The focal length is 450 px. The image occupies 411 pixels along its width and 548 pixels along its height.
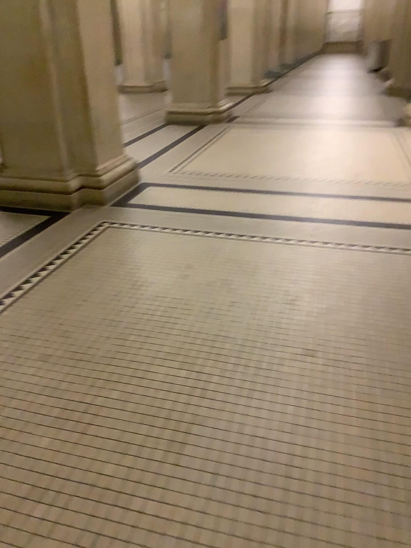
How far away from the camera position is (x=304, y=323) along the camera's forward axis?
6.83 ft

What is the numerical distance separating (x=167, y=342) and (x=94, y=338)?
0.33 metres

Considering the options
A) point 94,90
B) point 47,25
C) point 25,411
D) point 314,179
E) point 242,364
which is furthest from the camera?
point 314,179

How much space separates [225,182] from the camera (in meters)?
4.09

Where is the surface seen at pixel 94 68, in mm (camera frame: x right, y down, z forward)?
(-821, -1483, 3367)

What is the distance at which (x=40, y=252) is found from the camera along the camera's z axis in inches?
113

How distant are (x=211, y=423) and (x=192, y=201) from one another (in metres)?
2.36

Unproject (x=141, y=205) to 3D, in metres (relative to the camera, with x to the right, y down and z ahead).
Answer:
(-0.50, -0.50, 3.60)

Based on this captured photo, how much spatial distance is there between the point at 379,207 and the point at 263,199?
2.89 ft

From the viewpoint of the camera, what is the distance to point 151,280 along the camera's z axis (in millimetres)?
2502

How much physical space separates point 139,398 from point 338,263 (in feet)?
4.81

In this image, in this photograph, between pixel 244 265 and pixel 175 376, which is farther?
pixel 244 265

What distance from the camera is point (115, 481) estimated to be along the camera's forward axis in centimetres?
137

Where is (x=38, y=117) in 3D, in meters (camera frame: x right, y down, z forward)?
(-1.28, -1.16, 3.48)

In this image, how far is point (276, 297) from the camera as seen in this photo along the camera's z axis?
2.29 m

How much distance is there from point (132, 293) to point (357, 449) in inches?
53.2

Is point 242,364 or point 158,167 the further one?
point 158,167

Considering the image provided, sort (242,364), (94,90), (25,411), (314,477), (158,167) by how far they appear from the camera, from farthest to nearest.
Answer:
(158,167), (94,90), (242,364), (25,411), (314,477)

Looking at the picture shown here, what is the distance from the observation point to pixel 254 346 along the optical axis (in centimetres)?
194

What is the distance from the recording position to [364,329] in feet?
6.64

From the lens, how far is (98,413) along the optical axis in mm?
1624

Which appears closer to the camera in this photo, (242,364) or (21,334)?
(242,364)

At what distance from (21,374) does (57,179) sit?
2.17 m
